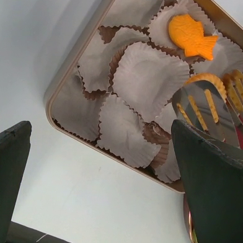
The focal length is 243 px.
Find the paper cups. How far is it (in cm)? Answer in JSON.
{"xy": [148, 73], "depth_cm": 28.4}
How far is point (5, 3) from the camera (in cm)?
23.6
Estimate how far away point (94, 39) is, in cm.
23.7
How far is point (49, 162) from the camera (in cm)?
27.1
